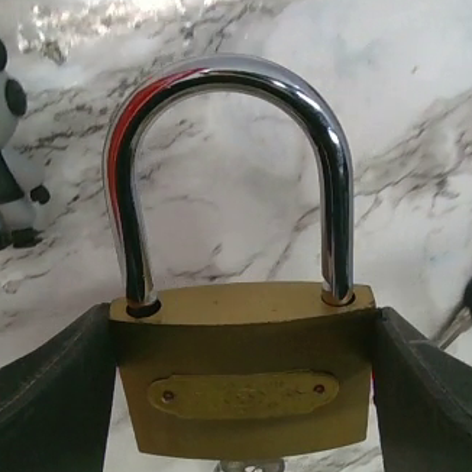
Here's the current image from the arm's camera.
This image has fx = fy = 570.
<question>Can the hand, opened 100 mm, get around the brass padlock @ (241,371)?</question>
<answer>yes</answer>
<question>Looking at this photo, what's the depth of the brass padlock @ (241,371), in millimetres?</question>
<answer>142 mm</answer>
